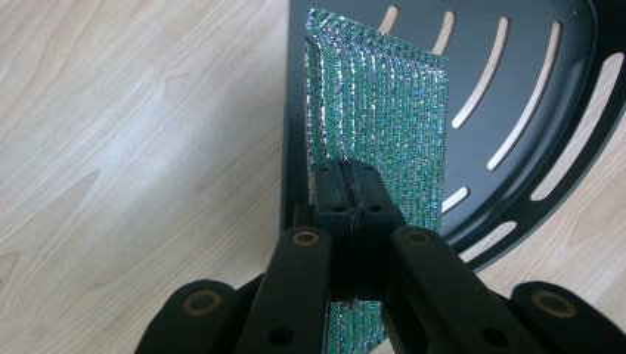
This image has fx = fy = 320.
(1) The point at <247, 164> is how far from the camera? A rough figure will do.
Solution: It's roughly 215 millimeters from the lens.
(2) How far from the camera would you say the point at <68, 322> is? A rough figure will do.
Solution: It's 208 millimeters away.
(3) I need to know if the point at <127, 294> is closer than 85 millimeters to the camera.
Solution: no
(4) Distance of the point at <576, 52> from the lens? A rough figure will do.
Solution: Roughly 228 millimeters from the viewpoint.
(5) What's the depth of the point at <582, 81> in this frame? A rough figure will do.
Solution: 228 millimeters or so.
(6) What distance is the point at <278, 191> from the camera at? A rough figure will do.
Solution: 217 millimeters from the camera.
